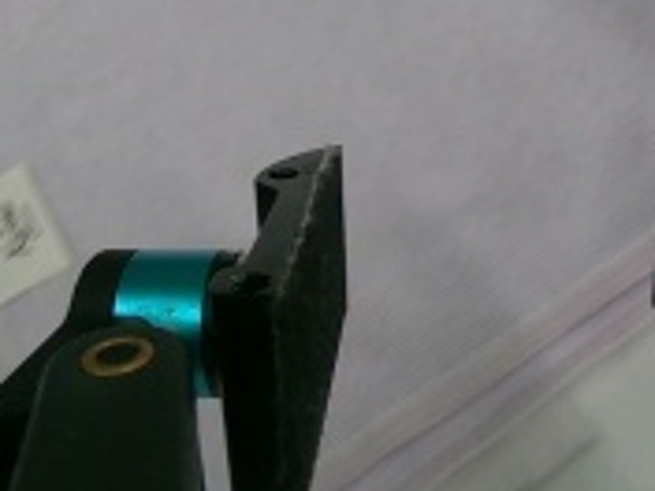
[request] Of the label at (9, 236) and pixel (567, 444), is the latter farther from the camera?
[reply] no
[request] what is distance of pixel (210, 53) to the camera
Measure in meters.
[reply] 0.197m
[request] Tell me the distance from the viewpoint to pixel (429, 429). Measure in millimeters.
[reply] 154mm
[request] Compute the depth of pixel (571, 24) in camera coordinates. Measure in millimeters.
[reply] 188mm
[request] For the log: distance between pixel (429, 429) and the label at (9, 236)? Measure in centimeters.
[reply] 9.9cm
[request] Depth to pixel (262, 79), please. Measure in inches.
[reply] 7.6in
